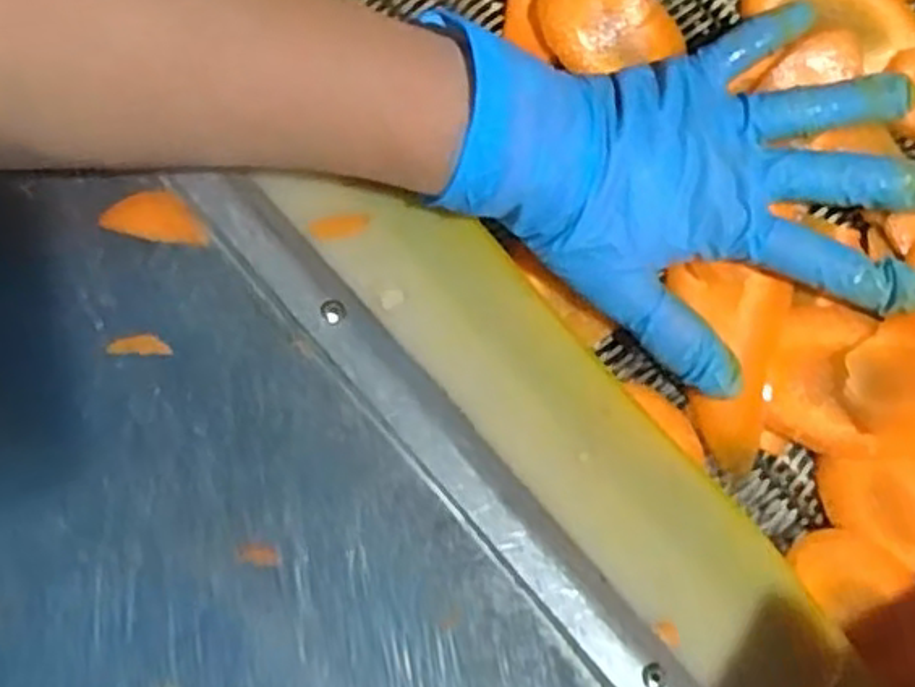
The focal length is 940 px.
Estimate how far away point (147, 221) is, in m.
0.32
